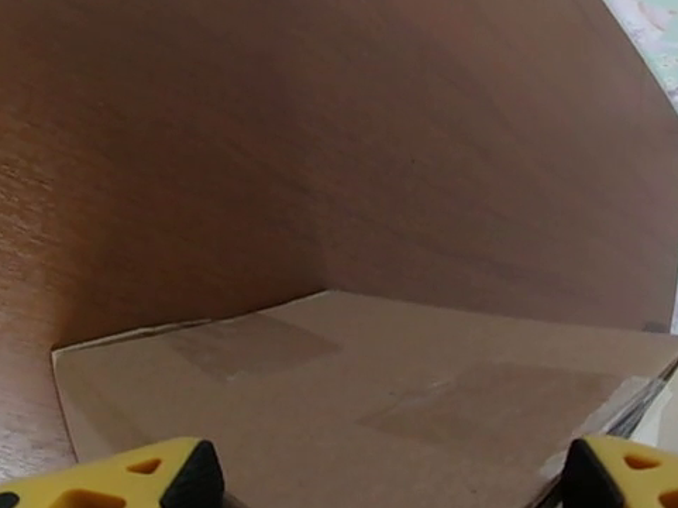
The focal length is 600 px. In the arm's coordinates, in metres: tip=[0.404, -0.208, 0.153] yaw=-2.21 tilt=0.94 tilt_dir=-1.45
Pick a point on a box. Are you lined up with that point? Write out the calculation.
Box: pixel (388, 436)
Spot straight below the gripper: (130, 341)
Offset right in the picture ≈ 0.016 m
Offset up in the picture ≈ -0.005 m
Picture right, in the arm's axes = (cos(yaw), sin(yaw)) = (cos(-2.21), sin(-2.21)) = (-0.597, -0.803)
Picture up, in the arm's axes = (-sin(yaw), cos(yaw)) = (0.803, -0.597)
Move = offset right · picture right + offset up · picture up = 0.016 · (-0.597, -0.803) + (-0.005) · (0.803, -0.597) = (-0.014, -0.010) m
New position = tip + move = (0.404, -0.208) + (-0.014, -0.010) = (0.390, -0.218) m
Length of the move = √((-0.014)² + (-0.010)²) = 0.017 m
Lined up (within 0.02 m)? 0.017 < 0.02, so yes
